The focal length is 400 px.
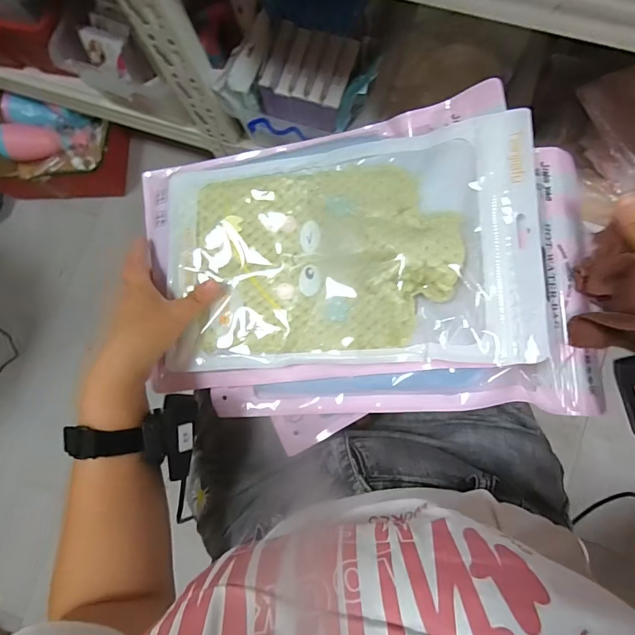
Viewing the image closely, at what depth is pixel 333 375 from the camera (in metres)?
0.375

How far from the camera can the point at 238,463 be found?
449 mm

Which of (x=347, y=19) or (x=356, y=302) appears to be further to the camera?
(x=347, y=19)

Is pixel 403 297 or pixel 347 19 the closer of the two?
pixel 403 297

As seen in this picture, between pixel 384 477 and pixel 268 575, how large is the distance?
17.8 cm

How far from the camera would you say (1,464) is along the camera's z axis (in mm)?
1022

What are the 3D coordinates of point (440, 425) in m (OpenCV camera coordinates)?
(0.128, 0.113, 0.417)

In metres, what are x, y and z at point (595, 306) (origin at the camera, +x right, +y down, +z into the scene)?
(0.238, -0.009, 0.344)

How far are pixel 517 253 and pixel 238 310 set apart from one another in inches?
9.99

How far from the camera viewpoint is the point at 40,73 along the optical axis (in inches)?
33.20

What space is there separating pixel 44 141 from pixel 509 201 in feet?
3.722

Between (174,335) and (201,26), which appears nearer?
(174,335)

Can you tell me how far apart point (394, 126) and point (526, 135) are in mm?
116

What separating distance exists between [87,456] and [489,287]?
34.8cm

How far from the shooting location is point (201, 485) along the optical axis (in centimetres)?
46.3

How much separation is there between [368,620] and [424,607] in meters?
0.026

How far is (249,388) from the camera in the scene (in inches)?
16.31

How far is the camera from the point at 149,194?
0.446 m

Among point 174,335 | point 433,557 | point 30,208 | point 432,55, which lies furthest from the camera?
point 30,208

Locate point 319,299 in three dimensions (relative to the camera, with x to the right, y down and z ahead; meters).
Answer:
(0.002, -0.017, 0.382)

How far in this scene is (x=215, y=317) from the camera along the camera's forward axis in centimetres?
39.8

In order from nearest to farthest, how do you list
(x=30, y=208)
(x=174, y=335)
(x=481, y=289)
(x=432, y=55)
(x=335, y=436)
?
(x=481, y=289) < (x=174, y=335) < (x=335, y=436) < (x=432, y=55) < (x=30, y=208)

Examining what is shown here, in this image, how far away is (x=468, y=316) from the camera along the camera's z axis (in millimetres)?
330
